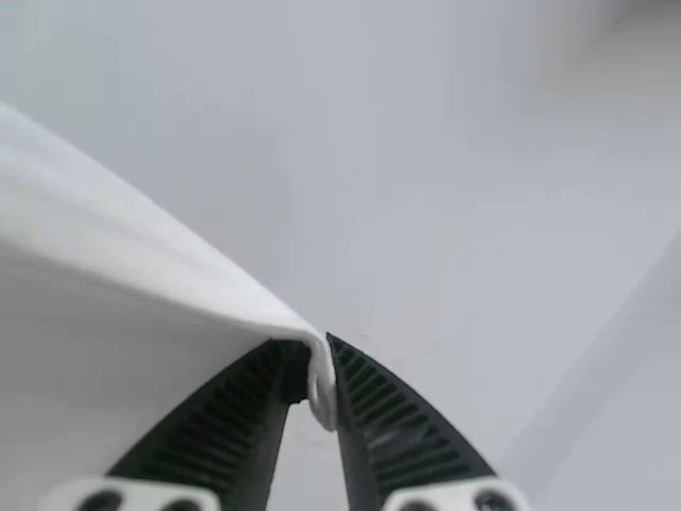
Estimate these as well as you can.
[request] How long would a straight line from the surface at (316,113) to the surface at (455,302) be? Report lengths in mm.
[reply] about 161 millimeters
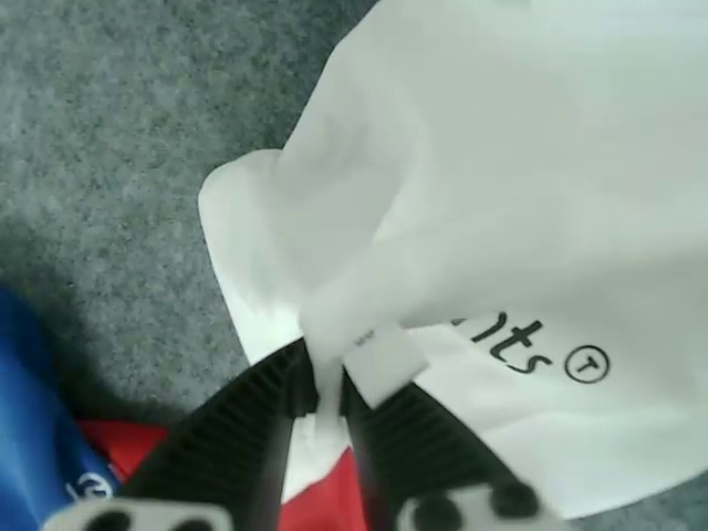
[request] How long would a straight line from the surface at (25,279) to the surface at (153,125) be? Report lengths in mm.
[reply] about 80 millimeters
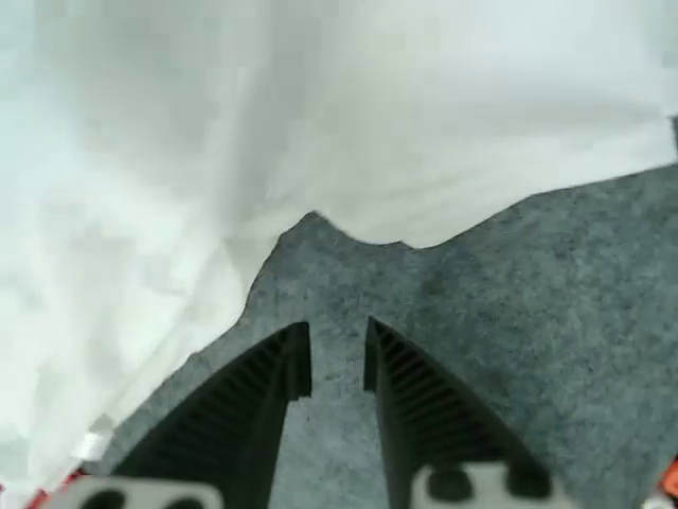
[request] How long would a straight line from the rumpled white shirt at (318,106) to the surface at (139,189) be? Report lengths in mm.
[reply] about 71 millimeters
